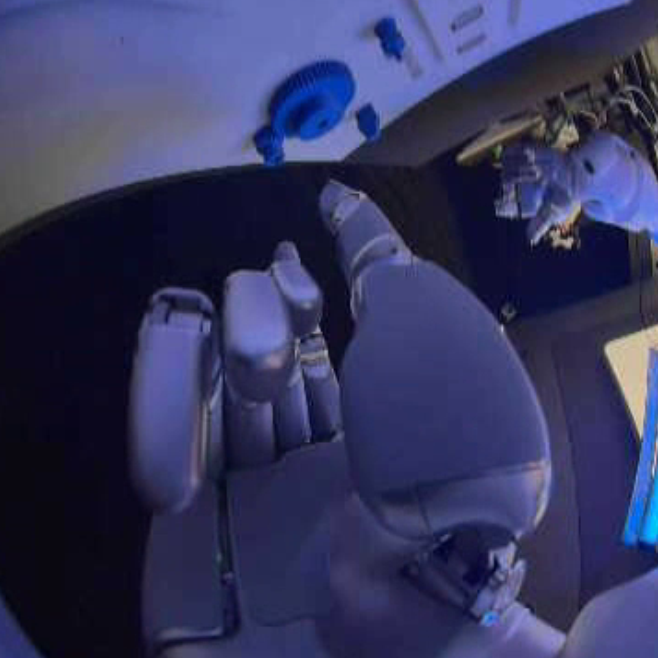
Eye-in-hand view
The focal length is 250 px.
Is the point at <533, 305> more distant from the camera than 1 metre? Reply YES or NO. YES
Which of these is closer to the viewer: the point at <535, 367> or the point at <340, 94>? point at <340, 94>
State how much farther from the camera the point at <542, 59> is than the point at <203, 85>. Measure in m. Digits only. 0.064
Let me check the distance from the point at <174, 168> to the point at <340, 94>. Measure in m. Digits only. 0.118
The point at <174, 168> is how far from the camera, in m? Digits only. 0.137
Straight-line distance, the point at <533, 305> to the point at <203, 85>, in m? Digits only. 3.140
